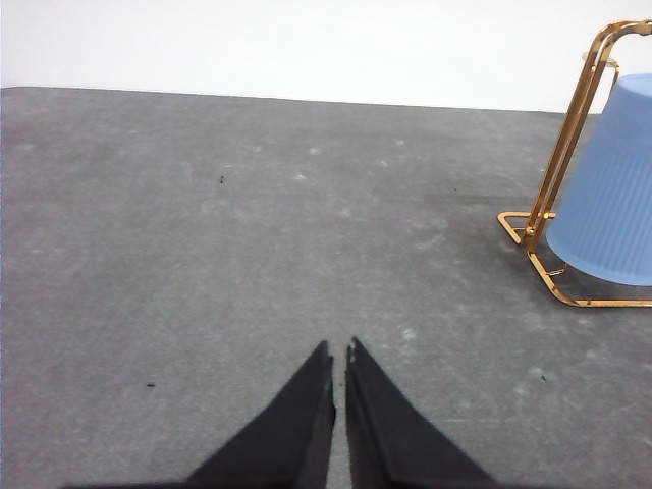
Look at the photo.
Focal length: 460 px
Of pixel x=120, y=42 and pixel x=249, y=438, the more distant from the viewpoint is pixel x=120, y=42.
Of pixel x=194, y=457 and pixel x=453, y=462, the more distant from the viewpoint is pixel x=194, y=457.
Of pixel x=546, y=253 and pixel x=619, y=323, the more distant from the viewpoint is pixel x=546, y=253.
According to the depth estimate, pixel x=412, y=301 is 31.9 cm from the camera.
